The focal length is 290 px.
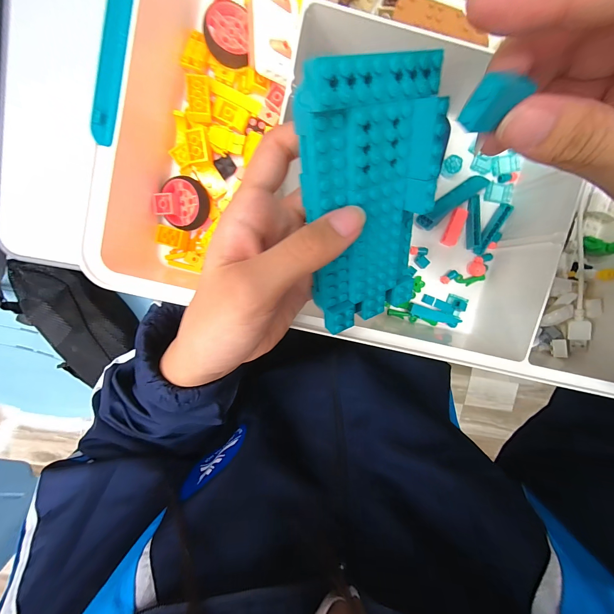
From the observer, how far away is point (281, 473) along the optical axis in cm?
22.5

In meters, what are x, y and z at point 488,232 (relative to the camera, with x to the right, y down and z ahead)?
(0.161, -0.067, 0.257)

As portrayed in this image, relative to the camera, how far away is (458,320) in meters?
0.263

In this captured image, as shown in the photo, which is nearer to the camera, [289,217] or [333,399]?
[289,217]

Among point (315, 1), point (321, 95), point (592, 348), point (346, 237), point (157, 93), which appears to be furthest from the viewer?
point (592, 348)

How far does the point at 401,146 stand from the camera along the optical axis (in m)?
0.134

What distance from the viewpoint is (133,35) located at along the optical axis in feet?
0.573

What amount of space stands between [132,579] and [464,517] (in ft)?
0.673

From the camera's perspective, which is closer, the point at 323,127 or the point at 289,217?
the point at 323,127

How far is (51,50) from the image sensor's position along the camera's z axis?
0.262m

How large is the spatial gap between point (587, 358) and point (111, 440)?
0.431 metres

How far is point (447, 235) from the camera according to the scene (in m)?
0.258

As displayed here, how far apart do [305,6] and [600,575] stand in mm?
376

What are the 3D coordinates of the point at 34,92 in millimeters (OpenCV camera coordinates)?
(-242, -191, 257)

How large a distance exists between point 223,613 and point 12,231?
1.107 ft

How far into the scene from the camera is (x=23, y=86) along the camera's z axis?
0.249 meters

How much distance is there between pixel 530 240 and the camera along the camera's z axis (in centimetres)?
22.6

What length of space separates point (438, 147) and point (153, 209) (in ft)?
0.673

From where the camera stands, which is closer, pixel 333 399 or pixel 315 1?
pixel 315 1

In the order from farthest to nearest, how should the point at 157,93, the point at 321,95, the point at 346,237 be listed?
the point at 157,93
the point at 346,237
the point at 321,95

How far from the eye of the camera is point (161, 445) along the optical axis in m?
0.264

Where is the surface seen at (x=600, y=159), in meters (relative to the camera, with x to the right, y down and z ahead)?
(0.100, -0.050, 0.098)
